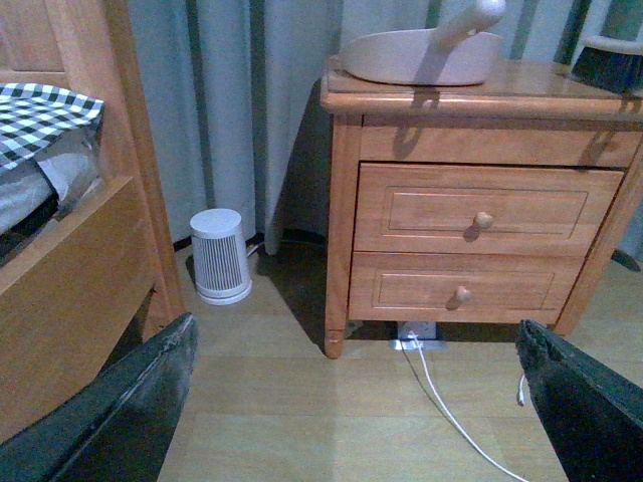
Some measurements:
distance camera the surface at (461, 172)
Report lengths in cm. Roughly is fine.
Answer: ~58 cm
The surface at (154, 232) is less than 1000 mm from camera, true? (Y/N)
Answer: Y
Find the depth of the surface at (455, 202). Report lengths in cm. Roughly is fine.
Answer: ~60 cm
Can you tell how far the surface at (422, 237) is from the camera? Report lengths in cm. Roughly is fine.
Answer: ~63 cm
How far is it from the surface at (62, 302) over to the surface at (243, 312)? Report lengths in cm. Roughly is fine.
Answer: ~50 cm
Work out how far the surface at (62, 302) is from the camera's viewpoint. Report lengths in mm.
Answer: ~389 mm
